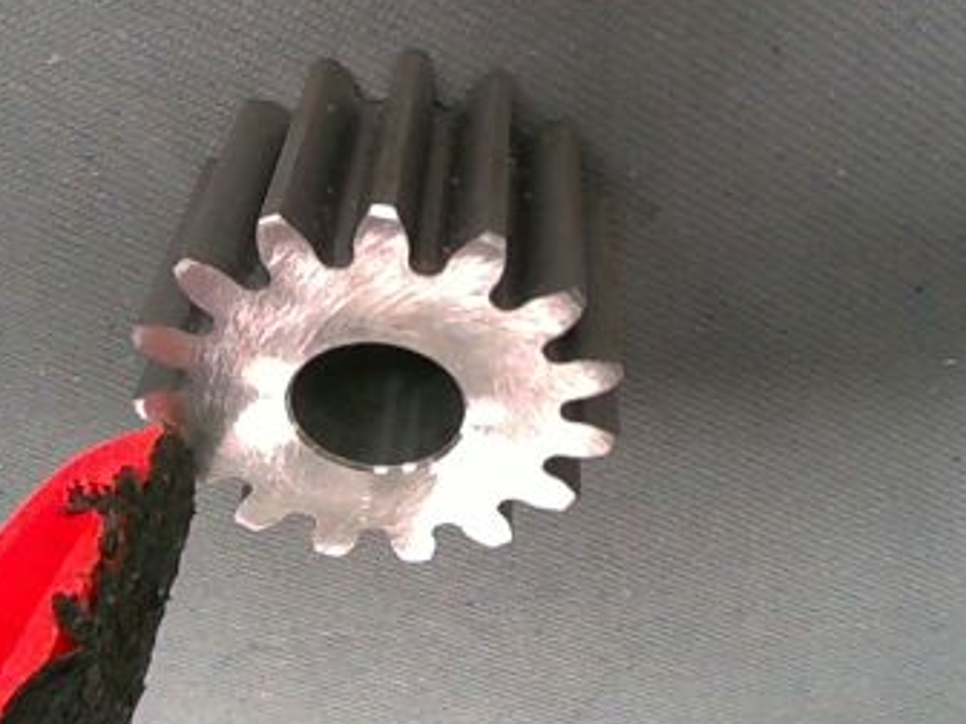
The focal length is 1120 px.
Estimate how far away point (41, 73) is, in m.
0.100
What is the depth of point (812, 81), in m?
0.105
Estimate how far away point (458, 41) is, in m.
0.101
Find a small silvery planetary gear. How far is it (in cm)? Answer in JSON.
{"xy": [409, 406], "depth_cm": 9.7}
